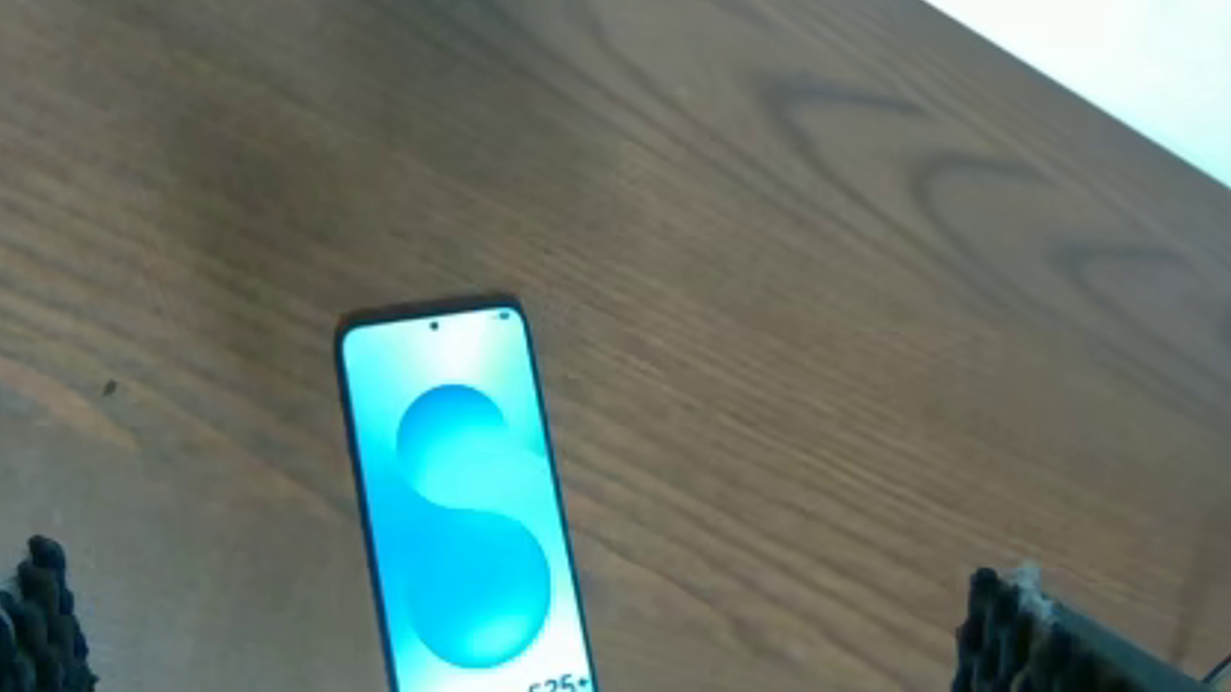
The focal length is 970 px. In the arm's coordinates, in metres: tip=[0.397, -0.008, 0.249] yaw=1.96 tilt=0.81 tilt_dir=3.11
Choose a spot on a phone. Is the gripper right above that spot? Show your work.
Phone: pixel (445, 412)
Where the gripper would land: (221, 581)
Error right in the image ≈ 0.074 m
Error up in the image ≈ 0.061 m
Image right, in the arm's axes = (cos(yaw), sin(yaw)) = (cos(1.96), sin(1.96)) = (-0.379, 0.925)
Image up, in the arm's axes = (-sin(yaw), cos(yaw)) = (-0.925, -0.379)
Move = error right × image right + error up × image up = 0.074 × (-0.379, 0.925) + 0.061 × (-0.925, -0.379) = (-0.084, 0.045) m
New position = tip + move = (0.397, -0.008) + (-0.084, 0.045) = (0.313, 0.037) m
Distance to move = √((-0.084)² + 0.045²) = 0.095 m
Lined up (within 0.02 m)? 0.095 ≥ 0.02, so no
